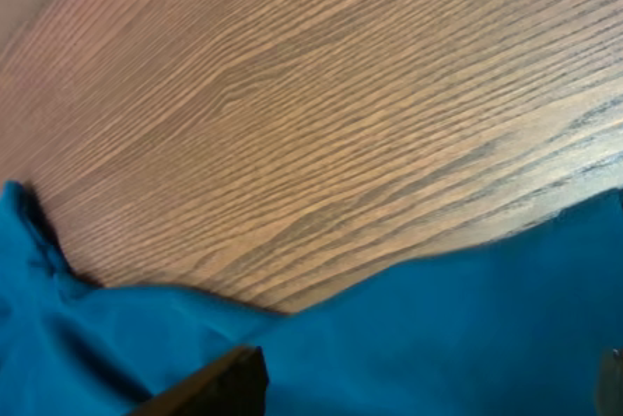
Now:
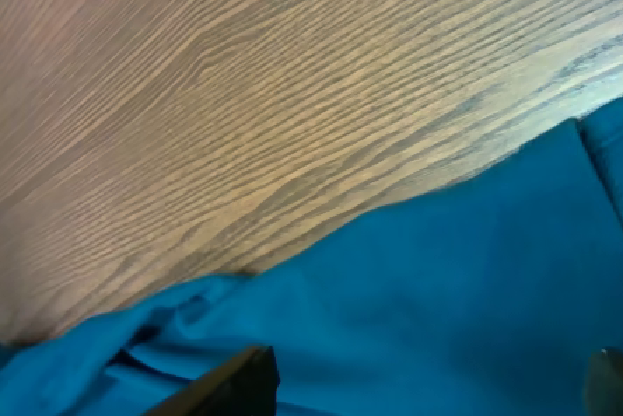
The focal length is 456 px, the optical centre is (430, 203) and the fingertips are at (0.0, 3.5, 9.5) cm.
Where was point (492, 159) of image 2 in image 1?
[503, 204]
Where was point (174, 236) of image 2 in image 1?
[188, 262]
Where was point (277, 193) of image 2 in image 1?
[293, 226]
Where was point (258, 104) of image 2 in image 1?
[278, 139]
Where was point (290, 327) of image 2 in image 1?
[306, 371]
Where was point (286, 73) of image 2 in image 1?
[307, 111]
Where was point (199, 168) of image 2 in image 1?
[217, 198]
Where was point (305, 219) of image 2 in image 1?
[319, 252]
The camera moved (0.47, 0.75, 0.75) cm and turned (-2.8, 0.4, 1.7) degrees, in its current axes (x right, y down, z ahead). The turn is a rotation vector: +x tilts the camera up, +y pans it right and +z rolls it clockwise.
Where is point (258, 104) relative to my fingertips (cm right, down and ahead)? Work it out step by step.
Match in image 1: (278, 139)
Lens distortion: small
Corrected for the turn = (278, 139) rotated by (2.8, -0.4, -1.7) degrees = (271, 121)
Shift in y = 121 − 104 = 17 px
Pixels from centre = 121 − 203 = -82 px
Depth = (focal length × move down − pixels from centre × move ahead) / shift = (456 × 0.75 − (-82) × 0.75) / 17 = (342 − (-61.5)) / 17 = 403.5 / 17 = 23.7 cm
Right of the camera = (x − centre x) × depth / focal length = (258 − 430) × 23.7 / 456 = -8.9 cm
Down from the camera = (y − centre y) × depth / focal length = (104 − 203) × 23.7 / 456 = -5.1 cm
Offset = (right, down, depth) − fingertips = (-8.9, -5.1, 23.7) − (0.0, 3.5, 9.5) = (-8.9, -8.6, 14.2) cm
Between the fingers? no
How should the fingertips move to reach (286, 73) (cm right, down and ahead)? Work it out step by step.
Match in image 1: (307, 111)
Lens distortion: small
Corrected for the turn = (307, 111) rotated by (2.8, -0.4, -1.7) degrees = (299, 91)
Shift in y = 91 − 73 = 18 px
Pixels from centre = 91 − 203 = -112 px
Depth = (focal length × move down − pixels from centre × move ahead) / shift = (456 × 0.75 − (-112) × 0.75) / 18 = (342 − (-84)) / 18 = 426 / 18 = 23.7 cm
Right of the camera = (x − centre x) × depth / focal length = (286 − 430) × 23.7 / 456 = -7.5 cm
Down from the camera = (y − centre y) × depth / focal length = (73 − 203) × 23.7 / 456 = -6.8 cm
Offset = (right, down, depth) − fingertips = (-7.5, -6.8, 23.7) − (0.0, 3.5, 9.5) = (-7.5, -10.3, 14.2) cm
Between the fingers? no
